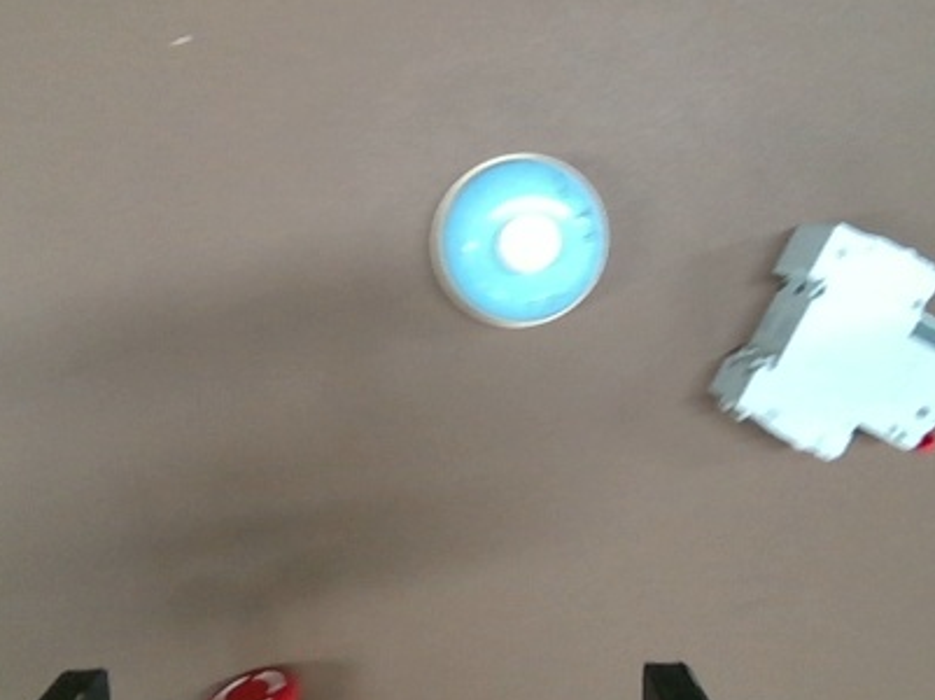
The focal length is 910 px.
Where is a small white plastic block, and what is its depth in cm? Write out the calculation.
Location: (847, 355)
Edge pixels: (804, 449), (904, 249)
Apparent span = sqrt((904 - 804)^2 + (449 - 249)^2) = 224 px
Real span: about 7.8 cm
Distance from the camera = focal length * real span / apparent span = 910 * 7.8 / 224 = 31.7 cm
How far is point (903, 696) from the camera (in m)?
0.37
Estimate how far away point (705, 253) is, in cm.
34.8
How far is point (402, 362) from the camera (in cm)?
35.3
